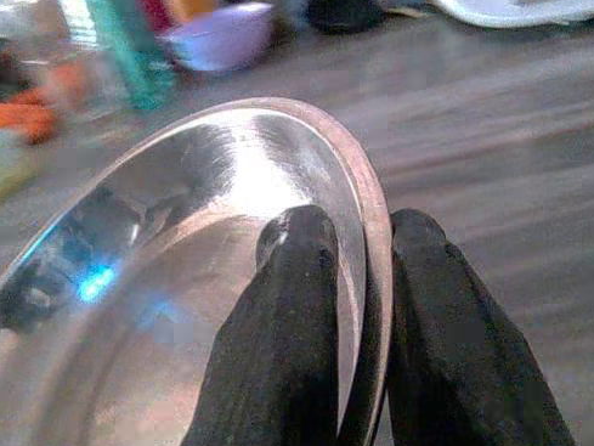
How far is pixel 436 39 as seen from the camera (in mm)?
450

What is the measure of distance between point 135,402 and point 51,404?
0.109 ft

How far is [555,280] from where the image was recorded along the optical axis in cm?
17.3

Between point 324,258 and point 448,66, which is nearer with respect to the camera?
point 324,258

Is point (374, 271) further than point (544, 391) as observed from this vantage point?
Yes

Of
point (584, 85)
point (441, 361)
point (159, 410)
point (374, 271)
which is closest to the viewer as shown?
point (441, 361)

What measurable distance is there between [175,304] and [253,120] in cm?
6.7

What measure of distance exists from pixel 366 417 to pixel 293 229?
0.033 meters

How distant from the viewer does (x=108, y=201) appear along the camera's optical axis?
0.180m

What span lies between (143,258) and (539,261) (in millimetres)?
148

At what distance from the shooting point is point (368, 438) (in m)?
0.068

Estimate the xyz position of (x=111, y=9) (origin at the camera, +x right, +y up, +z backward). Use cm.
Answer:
(-18.9, 21.8, -49.1)

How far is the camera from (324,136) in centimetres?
11.7

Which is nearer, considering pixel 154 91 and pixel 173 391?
pixel 173 391

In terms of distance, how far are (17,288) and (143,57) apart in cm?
40.8

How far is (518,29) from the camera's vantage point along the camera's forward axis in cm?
41.6

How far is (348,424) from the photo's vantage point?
0.069 m

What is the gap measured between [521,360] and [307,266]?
0.031m

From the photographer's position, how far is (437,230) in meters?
0.087

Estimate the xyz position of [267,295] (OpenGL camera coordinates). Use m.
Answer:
(-0.004, -0.010, -0.070)

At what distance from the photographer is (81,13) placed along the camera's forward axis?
0.470m

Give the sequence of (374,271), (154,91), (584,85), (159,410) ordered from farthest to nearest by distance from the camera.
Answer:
(154,91), (584,85), (159,410), (374,271)

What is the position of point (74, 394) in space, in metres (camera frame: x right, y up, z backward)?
(-0.072, -0.055, -0.163)
